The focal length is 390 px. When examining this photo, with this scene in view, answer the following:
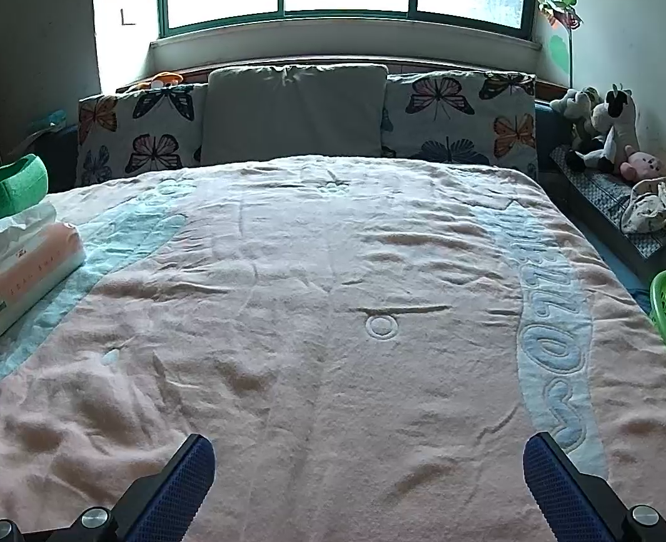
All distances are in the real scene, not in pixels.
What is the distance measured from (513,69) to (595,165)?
0.96 metres

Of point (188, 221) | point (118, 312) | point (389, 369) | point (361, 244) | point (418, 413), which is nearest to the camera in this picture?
point (418, 413)

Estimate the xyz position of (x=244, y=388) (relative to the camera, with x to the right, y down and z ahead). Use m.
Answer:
(-0.061, 0.078, 0.248)

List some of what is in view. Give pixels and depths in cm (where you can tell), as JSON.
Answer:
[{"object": "tissue pack", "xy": [23, 273]}, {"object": "pink blanket", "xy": [304, 341], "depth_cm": 28.4}]

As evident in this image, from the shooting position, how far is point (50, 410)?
0.743 ft

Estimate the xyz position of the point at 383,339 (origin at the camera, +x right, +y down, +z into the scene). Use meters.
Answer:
(0.038, 0.051, 0.286)

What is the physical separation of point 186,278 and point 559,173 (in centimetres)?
138.9

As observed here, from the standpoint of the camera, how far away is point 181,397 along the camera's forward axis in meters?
0.24

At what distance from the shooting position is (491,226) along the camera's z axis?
44.1cm

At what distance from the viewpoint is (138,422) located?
0.22m

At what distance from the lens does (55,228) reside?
1.217ft

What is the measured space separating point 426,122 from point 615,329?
3.323 feet

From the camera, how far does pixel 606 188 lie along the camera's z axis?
102.7cm

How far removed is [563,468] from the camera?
72 millimetres

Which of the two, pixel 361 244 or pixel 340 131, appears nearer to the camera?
pixel 361 244

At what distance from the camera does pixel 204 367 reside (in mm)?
266

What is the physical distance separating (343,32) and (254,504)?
6.620 ft

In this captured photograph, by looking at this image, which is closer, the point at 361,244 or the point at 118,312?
the point at 118,312
